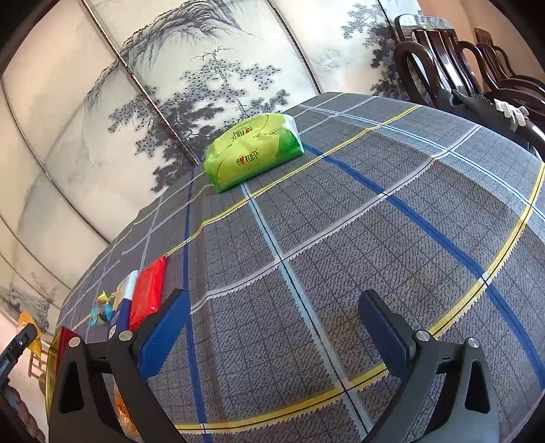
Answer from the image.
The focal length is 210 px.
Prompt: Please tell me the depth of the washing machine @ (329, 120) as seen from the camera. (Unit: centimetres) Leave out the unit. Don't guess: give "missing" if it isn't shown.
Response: missing

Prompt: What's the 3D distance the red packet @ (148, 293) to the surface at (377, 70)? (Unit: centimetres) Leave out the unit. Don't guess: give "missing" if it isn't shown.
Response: 101

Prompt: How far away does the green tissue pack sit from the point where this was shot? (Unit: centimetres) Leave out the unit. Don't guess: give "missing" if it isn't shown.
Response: 26

